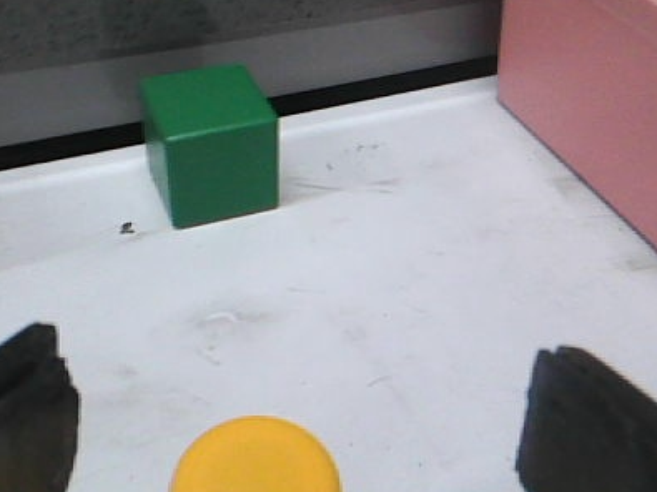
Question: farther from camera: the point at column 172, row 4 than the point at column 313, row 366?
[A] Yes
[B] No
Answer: [A] Yes

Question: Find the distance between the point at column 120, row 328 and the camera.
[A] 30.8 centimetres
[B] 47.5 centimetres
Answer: [A] 30.8 centimetres

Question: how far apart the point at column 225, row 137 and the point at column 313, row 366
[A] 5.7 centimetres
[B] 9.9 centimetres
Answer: [B] 9.9 centimetres

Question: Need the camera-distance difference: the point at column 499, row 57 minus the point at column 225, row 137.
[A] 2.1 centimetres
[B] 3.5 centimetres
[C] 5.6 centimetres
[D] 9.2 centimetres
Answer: [D] 9.2 centimetres

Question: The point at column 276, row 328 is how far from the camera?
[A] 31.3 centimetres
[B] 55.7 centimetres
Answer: [A] 31.3 centimetres

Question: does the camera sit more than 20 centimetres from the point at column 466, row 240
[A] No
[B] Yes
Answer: [B] Yes

